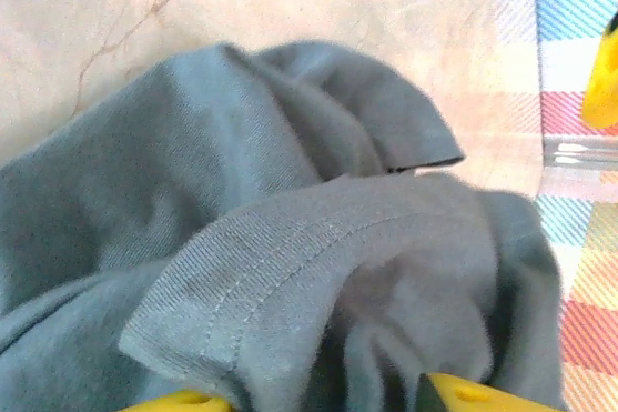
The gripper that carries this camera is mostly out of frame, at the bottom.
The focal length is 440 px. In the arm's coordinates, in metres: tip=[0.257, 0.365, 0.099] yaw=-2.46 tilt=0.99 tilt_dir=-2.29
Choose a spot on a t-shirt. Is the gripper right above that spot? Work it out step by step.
T-shirt: pixel (312, 257)
Where the gripper would land: (335, 399)
Gap right in the image ≈ -0.002 m
Gap up in the image ≈ 0.032 m
Image right, in the arm's axes = (cos(yaw), sin(yaw)) = (cos(-2.46), sin(-2.46)) = (-0.777, -0.630)
Image up, in the arm's axes = (-sin(yaw), cos(yaw)) = (0.630, -0.777)
Move = gap right × image right + gap up × image up = -0.002 × (-0.777, -0.630) + 0.032 × (0.630, -0.777) = (0.022, -0.024) m
Target = tip + move = (0.257, 0.365) + (0.022, -0.024) = (0.279, 0.341) m
Length of the move = √(0.022² + (-0.024)²) = 0.033 m
Lined up (within 0.02 m)? 0.033 ≥ 0.02, so no
